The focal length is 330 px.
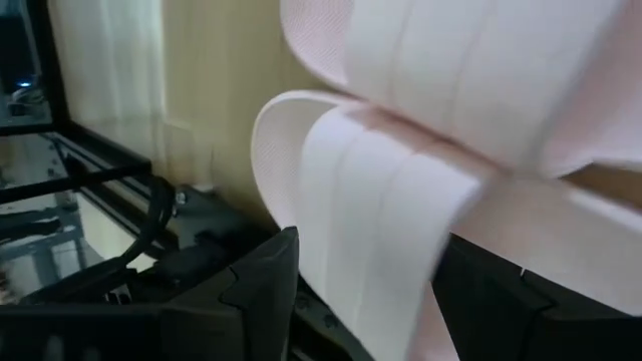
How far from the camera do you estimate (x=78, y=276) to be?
6.40 inches

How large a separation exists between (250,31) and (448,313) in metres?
0.187

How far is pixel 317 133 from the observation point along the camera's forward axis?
128 millimetres

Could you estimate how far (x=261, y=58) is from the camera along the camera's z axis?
198 millimetres

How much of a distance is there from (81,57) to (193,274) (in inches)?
15.72

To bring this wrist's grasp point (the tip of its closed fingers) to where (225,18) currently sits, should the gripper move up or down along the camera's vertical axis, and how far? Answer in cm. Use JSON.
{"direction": "up", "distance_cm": 12.6}

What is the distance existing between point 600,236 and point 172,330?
0.139 meters

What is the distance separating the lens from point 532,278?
0.069m

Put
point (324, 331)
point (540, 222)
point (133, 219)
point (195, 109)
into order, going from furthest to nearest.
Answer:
point (133, 219) → point (195, 109) → point (324, 331) → point (540, 222)

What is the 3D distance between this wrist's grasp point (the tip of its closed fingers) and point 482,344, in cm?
4.8

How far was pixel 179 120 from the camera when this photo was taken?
26.5cm

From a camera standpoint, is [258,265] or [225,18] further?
[225,18]

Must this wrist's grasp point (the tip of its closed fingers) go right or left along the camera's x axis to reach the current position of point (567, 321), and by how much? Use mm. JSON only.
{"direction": "right", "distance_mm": 28}

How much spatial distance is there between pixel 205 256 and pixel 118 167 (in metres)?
0.167

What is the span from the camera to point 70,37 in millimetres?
352

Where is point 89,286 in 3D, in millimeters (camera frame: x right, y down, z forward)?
(-110, 48, 150)

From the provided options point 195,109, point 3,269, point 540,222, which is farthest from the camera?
point 3,269

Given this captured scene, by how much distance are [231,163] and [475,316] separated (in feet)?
0.653

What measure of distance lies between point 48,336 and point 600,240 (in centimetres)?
15.2

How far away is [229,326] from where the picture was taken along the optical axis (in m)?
0.061

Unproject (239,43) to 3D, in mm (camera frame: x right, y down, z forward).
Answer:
(-54, -89, 206)

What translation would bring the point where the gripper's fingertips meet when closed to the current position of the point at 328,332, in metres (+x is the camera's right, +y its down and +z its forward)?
(-0.007, 0.068, 0.081)

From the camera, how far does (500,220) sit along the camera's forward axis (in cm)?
12.3

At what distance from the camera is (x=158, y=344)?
0.040 m

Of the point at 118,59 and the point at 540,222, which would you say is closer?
the point at 540,222

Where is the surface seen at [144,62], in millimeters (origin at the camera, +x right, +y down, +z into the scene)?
(-154, -104, 277)

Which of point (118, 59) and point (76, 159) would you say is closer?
point (118, 59)
